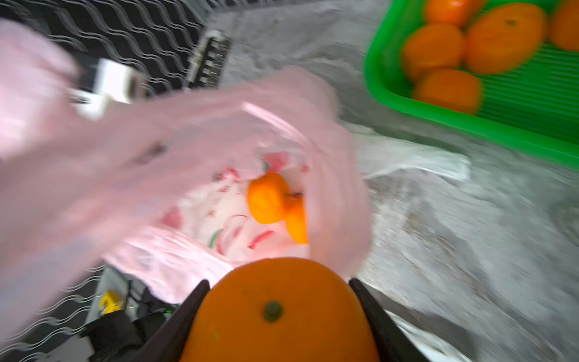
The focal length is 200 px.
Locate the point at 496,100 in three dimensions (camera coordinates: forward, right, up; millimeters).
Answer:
(285, 304, 101)

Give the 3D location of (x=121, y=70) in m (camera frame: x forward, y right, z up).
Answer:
(0.177, -0.139, 0.087)

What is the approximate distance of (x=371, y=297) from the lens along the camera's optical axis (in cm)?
7.2

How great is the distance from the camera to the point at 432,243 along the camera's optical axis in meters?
0.287

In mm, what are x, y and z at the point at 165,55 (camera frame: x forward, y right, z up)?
(605, -344, 340)

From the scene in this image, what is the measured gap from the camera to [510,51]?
0.834 ft

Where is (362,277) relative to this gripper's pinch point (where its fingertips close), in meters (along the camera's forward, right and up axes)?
(0.219, 0.127, -0.095)

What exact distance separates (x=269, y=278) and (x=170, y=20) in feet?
2.527

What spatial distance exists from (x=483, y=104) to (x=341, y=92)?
0.209 metres

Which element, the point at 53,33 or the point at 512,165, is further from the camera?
the point at 53,33

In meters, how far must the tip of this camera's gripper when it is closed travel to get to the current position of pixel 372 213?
0.276

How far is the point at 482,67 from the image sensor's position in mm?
274

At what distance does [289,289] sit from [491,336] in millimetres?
344

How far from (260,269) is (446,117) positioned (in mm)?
265

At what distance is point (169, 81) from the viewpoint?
0.631 metres

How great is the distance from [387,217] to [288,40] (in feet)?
1.349

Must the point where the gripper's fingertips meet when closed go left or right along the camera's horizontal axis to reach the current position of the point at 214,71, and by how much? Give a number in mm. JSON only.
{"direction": "left", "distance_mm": 177}

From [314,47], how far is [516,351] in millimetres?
531

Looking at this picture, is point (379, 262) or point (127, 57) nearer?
point (379, 262)

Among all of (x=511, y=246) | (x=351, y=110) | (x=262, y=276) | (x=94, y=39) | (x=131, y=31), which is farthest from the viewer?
(x=131, y=31)

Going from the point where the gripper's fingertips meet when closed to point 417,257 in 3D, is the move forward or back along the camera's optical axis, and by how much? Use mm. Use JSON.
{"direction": "forward", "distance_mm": 196}

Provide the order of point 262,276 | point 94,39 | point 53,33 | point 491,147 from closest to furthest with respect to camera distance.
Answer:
point 262,276 → point 491,147 → point 53,33 → point 94,39

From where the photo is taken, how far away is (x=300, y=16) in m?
0.466

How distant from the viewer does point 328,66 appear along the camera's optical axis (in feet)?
1.347

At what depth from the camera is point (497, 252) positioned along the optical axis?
0.848 ft

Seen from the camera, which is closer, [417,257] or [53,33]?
[417,257]

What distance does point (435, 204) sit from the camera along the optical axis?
0.294m
